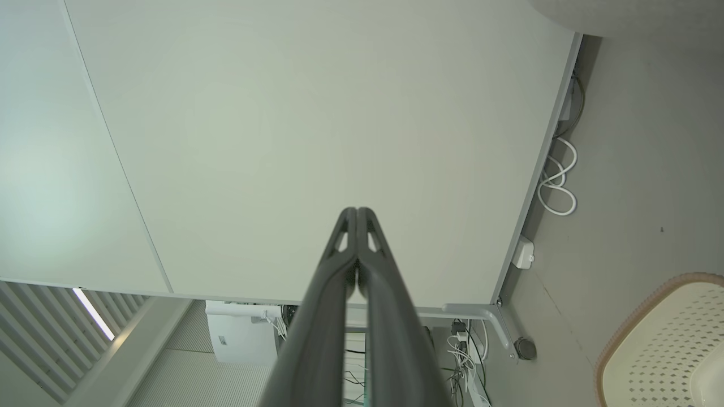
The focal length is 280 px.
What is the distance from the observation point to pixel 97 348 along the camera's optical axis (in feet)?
7.37

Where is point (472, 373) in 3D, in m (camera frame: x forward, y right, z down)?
(1.298, 0.538, 0.828)

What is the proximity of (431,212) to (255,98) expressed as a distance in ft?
1.82

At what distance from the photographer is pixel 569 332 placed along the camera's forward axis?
2.232ft

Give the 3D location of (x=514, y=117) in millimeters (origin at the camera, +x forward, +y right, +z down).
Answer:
(661, 374, -203)

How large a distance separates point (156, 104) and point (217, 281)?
0.60 m

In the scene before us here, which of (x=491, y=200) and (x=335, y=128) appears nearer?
(x=335, y=128)

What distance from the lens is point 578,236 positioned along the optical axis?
26.17 inches

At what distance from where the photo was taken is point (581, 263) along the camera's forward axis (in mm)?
652

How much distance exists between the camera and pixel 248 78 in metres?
0.64

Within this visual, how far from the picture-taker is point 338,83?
640mm

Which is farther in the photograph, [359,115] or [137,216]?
[137,216]

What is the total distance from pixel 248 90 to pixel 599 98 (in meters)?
0.81

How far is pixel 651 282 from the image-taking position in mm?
473

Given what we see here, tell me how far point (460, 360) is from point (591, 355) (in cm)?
92.2

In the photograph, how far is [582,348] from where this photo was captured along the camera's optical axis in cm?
63.3

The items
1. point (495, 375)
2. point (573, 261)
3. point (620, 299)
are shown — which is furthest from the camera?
point (495, 375)

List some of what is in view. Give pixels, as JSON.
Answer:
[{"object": "basket", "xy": [667, 344]}]
